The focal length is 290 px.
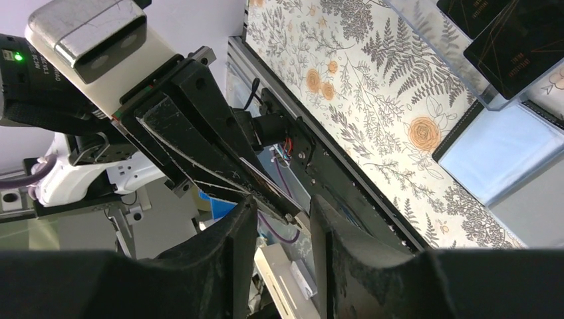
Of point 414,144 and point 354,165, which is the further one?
point 354,165

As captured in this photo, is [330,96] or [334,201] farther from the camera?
[334,201]

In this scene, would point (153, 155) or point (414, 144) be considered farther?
point (414, 144)

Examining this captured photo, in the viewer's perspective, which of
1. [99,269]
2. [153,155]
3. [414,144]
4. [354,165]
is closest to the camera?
[99,269]

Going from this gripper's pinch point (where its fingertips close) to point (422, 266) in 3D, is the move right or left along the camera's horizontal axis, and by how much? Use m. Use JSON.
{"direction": "right", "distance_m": 0.017}

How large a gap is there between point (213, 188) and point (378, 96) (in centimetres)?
25.6

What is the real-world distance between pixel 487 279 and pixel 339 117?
0.433 m

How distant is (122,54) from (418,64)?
0.290 metres

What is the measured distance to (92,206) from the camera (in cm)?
45.5

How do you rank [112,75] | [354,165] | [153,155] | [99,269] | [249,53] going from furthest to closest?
[249,53]
[354,165]
[153,155]
[112,75]
[99,269]

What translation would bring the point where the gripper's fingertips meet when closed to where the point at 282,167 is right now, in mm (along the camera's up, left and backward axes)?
(7, 3, -507)

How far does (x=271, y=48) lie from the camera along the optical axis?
570mm

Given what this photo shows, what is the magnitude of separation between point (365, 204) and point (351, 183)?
1.57 inches

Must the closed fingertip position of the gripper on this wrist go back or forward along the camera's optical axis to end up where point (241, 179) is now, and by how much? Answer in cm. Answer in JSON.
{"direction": "forward", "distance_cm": 4.7}

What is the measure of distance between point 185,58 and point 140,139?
58 millimetres

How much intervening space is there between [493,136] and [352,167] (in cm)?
21.5

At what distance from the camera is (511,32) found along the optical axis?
205 mm

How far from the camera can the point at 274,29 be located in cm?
54.5

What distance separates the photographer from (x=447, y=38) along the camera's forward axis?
28.2 cm

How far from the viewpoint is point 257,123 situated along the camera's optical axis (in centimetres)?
55.2

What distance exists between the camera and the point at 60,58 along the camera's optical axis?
0.415 feet

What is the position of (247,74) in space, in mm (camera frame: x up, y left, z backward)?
(215, 91, -695)

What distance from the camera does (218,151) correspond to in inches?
7.53

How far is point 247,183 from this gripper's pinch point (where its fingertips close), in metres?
0.055

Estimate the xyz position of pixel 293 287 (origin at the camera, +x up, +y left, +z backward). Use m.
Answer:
(-0.312, -0.022, -0.716)

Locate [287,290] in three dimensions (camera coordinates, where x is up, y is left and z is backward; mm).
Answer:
(-316, -7, -708)

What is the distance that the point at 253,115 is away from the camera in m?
0.719
